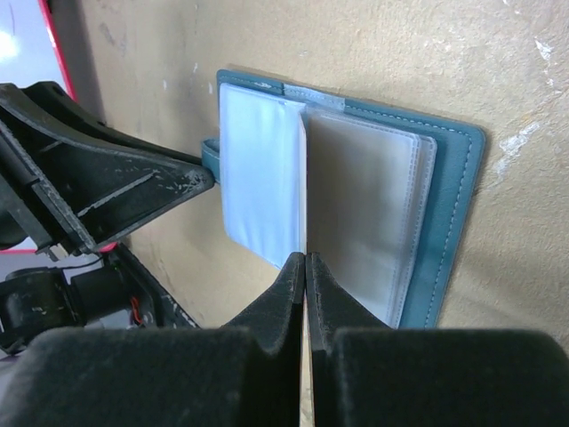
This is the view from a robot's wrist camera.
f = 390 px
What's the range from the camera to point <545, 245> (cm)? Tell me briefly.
Somewhere near 11 cm.
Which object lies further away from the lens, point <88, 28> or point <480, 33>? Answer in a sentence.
It's point <88, 28>.
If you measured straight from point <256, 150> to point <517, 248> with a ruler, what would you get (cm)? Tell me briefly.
Roughly 13 cm.
